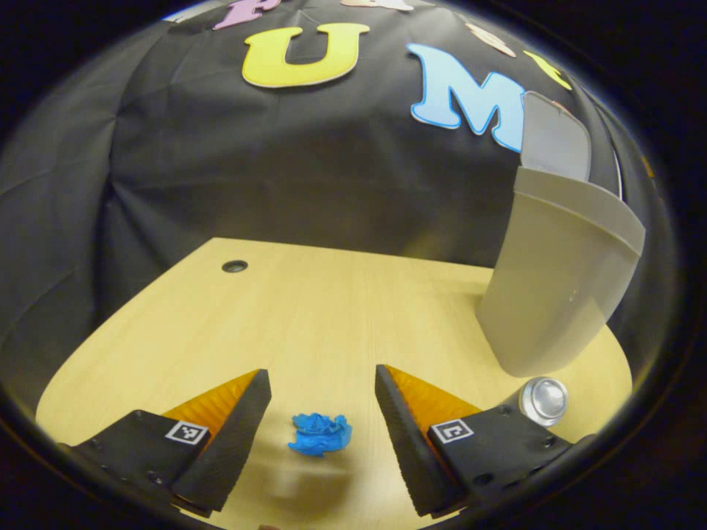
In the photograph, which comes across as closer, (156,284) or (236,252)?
(156,284)

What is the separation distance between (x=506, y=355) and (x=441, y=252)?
361 millimetres

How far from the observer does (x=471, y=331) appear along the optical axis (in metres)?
0.37

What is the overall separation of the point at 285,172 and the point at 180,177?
30.6cm

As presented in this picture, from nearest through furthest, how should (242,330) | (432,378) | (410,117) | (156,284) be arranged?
(432,378) → (242,330) → (156,284) → (410,117)

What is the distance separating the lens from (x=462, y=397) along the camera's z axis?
24.1 cm

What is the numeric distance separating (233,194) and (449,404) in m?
0.60

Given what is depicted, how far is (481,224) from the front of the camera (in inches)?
21.63

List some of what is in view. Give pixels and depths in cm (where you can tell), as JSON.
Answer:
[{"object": "grey bin", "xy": [550, 280]}, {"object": "blue crumpled paper", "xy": [320, 435], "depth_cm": 17.0}, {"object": "wooden desktop", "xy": [308, 309], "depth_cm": 37.3}]

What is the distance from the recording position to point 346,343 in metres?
0.32

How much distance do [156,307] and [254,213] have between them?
34.5 centimetres

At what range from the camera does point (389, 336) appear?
1.114 feet

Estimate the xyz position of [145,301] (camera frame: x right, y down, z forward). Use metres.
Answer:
(-0.369, 0.073, 0.295)

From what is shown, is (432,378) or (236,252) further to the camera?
(236,252)

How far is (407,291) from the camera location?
0.46 meters

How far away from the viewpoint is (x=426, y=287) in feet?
1.60

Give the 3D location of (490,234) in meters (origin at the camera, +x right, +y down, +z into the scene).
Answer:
(0.378, -0.095, 0.563)

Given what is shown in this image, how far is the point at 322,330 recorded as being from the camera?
0.33 metres
